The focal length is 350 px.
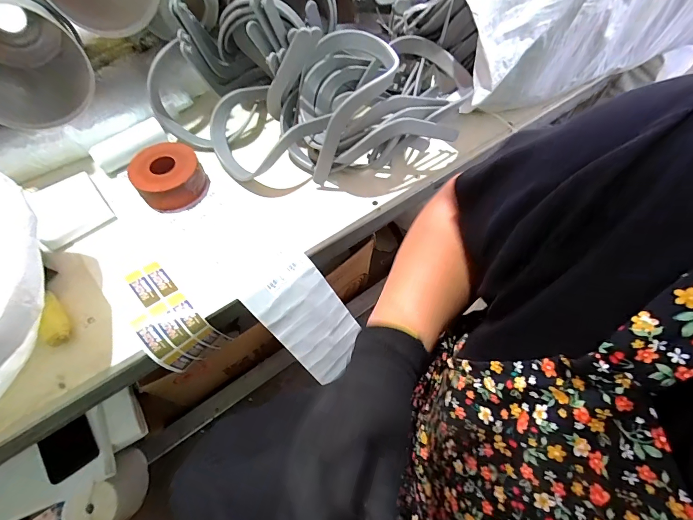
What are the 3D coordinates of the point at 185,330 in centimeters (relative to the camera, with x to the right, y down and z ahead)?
(-20.5, 8.9, 44.2)

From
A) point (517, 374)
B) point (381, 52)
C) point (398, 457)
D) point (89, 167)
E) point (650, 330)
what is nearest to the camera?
point (650, 330)

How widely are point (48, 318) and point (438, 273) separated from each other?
0.468 m

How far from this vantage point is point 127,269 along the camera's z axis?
47.2 cm

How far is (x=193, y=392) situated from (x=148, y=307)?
0.456 meters

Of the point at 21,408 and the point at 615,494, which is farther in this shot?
the point at 21,408

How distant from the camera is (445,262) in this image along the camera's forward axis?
0.312 meters

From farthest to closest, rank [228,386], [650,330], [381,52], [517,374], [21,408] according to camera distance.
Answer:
1. [228,386]
2. [381,52]
3. [21,408]
4. [517,374]
5. [650,330]

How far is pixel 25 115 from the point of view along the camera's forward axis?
505 mm

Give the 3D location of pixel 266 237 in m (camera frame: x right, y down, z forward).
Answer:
(-0.118, -0.033, 0.513)

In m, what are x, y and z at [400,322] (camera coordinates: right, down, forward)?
(0.045, 0.053, 0.292)

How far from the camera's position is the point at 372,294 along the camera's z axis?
3.143 ft

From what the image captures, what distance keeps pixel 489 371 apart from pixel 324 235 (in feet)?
1.132

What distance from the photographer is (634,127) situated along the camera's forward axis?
0.157m

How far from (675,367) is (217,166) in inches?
23.23

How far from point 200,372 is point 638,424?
2.617 ft

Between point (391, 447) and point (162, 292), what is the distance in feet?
1.182

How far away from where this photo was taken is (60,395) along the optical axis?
40.3 cm

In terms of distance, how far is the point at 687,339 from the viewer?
0.134 meters

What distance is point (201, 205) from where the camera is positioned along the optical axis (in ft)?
1.782

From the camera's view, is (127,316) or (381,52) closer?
(127,316)

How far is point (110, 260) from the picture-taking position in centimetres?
48.4

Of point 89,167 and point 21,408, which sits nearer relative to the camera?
point 21,408
